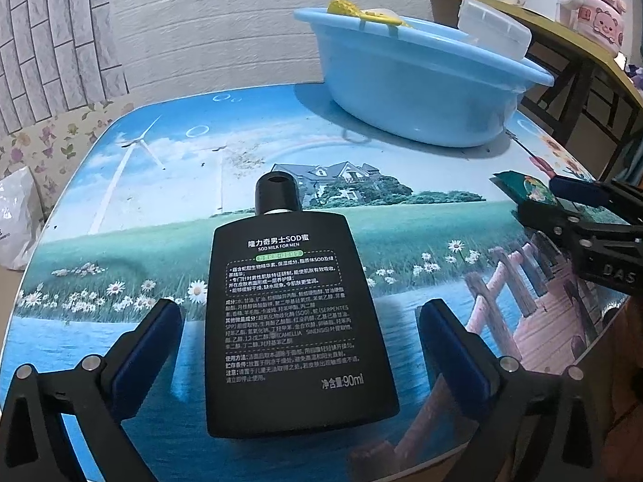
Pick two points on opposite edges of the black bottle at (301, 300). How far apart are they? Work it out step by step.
Real size ≈ 5.9 cm
Edges: (206, 309), (370, 294)
Size in pixels = √((370 − 206)² + (309 − 294)²) = 165 px
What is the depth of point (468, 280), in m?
0.124
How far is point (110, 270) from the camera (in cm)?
12.8
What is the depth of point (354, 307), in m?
0.093
